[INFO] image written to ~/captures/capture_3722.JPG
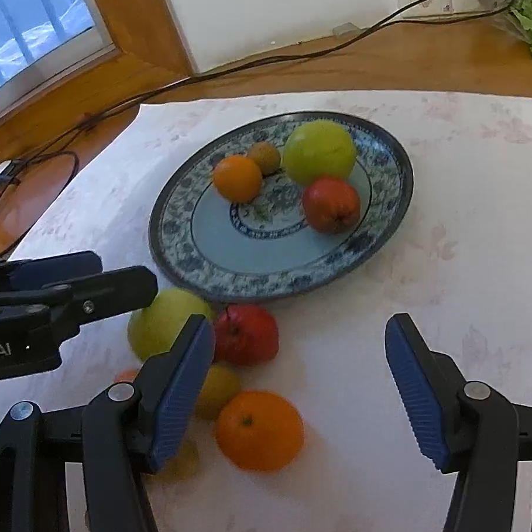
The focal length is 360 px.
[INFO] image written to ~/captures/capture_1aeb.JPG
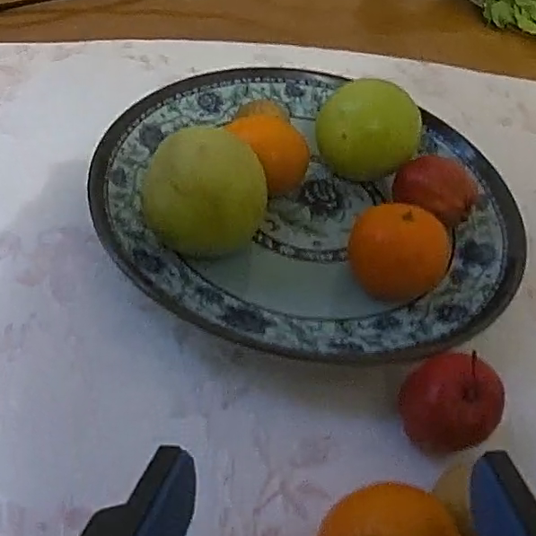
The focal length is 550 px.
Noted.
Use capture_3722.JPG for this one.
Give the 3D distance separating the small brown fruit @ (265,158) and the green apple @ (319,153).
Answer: Somewhere around 52 millimetres.
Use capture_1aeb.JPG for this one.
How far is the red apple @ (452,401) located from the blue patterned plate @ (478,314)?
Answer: About 46 millimetres.
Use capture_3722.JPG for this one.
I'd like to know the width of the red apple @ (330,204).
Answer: 33 millimetres wide.
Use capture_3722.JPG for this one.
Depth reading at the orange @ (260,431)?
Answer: The orange @ (260,431) sits about 119 millimetres away.
